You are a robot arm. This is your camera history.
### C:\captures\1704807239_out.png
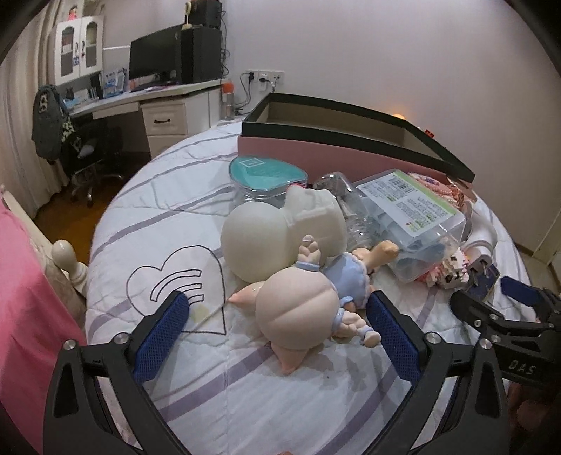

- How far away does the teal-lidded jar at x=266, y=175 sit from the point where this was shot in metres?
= 0.149
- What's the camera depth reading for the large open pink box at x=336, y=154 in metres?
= 0.181
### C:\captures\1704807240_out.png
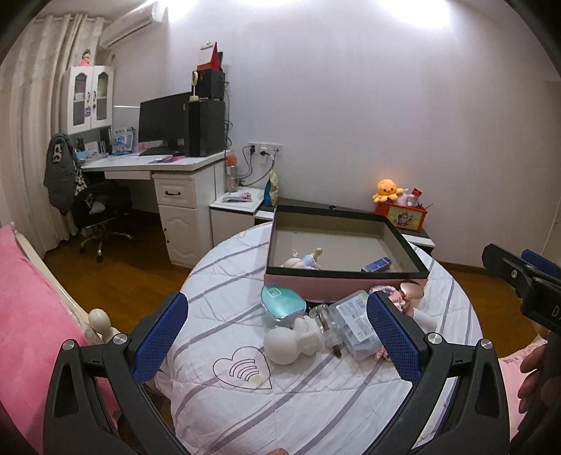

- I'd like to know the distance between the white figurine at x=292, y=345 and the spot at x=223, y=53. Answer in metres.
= 1.737
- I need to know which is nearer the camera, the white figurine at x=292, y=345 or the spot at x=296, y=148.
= white figurine at x=292, y=345
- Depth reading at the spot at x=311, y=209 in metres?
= 0.499
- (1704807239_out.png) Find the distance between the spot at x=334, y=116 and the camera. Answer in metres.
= 0.352
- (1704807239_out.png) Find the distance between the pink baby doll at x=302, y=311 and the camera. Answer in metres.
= 0.079
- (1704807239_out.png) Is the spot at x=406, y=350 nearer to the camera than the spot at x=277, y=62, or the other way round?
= spot at x=406, y=350
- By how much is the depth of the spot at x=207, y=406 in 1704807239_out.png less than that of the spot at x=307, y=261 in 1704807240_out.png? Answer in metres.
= 0.291
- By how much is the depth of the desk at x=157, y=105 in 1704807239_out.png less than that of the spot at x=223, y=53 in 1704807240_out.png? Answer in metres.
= 0.293
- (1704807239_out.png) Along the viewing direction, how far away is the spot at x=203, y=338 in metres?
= 0.093
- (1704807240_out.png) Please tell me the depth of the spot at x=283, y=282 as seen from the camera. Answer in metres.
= 0.307
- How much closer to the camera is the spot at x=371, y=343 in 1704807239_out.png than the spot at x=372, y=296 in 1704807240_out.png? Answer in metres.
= 0.025
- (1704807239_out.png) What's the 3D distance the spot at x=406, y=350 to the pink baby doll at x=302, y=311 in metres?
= 0.046
